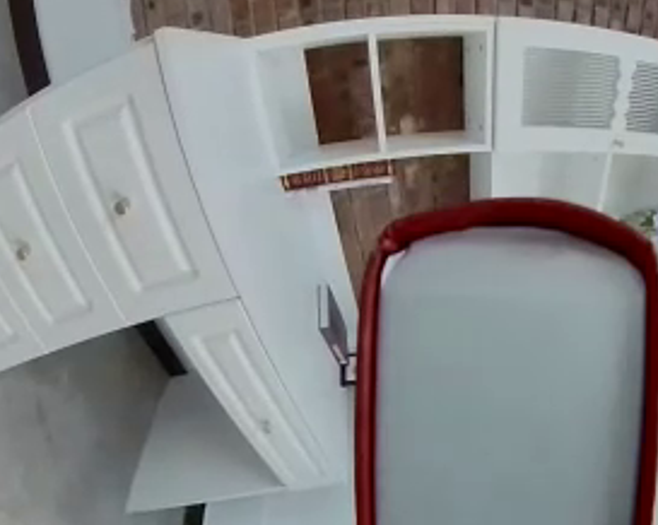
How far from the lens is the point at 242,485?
957 mm

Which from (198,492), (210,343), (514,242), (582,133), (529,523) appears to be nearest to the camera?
(529,523)

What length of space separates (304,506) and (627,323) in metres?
1.351

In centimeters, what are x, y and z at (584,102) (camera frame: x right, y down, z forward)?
(55.0, -42.8, 73.8)

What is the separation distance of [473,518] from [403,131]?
3.835ft

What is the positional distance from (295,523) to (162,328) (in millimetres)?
854

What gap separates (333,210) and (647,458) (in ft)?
3.995

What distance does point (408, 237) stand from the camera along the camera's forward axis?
0.085 metres

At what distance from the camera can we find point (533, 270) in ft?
0.227

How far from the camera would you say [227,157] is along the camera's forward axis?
2.180 ft

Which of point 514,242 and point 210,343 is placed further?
point 210,343

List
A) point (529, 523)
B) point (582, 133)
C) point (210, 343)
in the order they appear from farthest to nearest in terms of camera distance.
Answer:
point (582, 133), point (210, 343), point (529, 523)

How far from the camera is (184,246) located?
0.599m

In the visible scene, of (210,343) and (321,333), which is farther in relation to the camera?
(321,333)

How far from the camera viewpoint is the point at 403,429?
0.230ft

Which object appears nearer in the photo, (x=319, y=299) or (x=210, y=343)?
(x=210, y=343)

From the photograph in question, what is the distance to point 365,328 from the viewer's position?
0.265 feet

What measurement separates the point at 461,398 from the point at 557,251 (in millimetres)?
40

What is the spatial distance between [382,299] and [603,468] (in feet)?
0.202

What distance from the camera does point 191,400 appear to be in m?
1.353

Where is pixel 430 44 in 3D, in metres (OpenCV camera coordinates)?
(0.230, -0.625, 1.006)

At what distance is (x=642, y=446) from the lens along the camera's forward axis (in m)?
0.049

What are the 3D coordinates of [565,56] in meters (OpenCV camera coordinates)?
(0.465, -0.506, 0.703)
